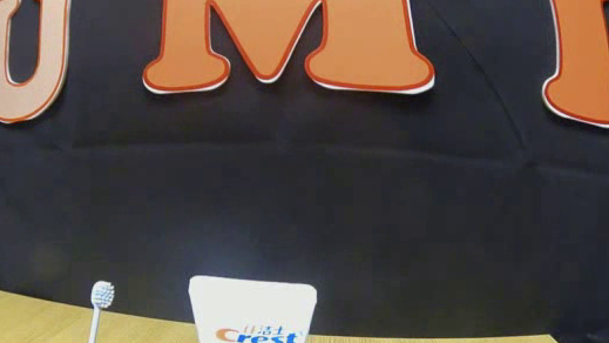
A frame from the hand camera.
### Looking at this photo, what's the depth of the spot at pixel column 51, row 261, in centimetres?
about 52.2 cm

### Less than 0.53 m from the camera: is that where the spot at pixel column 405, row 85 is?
yes

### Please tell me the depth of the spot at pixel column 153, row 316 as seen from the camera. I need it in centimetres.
about 52.2 cm

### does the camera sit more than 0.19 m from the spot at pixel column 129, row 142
yes

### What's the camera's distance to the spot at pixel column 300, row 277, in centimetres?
about 48.3 cm

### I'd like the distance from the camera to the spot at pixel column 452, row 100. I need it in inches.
about 16.2 in

